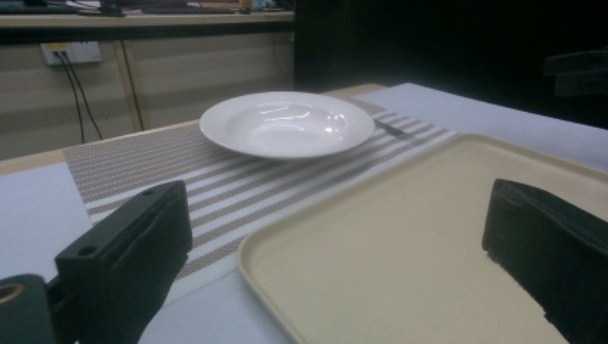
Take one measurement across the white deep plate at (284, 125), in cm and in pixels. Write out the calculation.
Physical size ≈ 20.8 cm
Edges: (200, 125), (373, 125)
Apparent size = 373 − 200 = 173 px
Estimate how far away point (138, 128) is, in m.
1.402
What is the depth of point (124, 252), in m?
0.064
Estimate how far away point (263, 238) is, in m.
0.239
